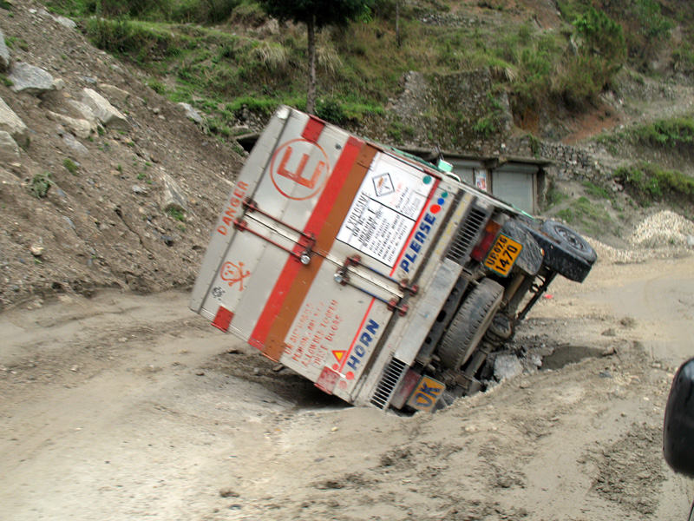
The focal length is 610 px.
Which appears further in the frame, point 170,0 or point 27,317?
point 170,0

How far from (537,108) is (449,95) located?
15.7 feet

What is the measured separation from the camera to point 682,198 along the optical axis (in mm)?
25844

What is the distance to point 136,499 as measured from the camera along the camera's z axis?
12.5 ft

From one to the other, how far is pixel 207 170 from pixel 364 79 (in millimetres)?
13797

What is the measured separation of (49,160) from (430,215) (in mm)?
6854

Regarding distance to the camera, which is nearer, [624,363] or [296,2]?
[624,363]

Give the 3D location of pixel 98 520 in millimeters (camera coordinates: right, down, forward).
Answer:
(-1427, 1492, 3529)

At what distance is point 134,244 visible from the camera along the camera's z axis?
9.85m

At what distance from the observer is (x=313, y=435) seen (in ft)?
16.9

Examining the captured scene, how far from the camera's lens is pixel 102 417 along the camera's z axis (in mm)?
5113

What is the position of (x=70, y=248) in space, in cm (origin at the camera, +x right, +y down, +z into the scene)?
(-385, -16, 856)

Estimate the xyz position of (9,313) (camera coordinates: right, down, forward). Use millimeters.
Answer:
(-3908, 617, 7109)

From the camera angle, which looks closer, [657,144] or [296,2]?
[296,2]

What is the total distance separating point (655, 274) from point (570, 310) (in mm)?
4254

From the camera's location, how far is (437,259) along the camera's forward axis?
18.4ft

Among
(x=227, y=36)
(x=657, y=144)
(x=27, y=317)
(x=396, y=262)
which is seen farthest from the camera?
(x=657, y=144)

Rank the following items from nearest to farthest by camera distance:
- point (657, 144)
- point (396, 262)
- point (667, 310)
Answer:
point (396, 262)
point (667, 310)
point (657, 144)

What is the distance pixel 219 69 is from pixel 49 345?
52.6 ft

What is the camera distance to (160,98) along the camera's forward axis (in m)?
15.2

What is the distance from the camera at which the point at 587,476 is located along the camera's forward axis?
4.21 meters

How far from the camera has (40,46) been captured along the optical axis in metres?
13.1

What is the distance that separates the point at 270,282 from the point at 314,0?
14.8 metres
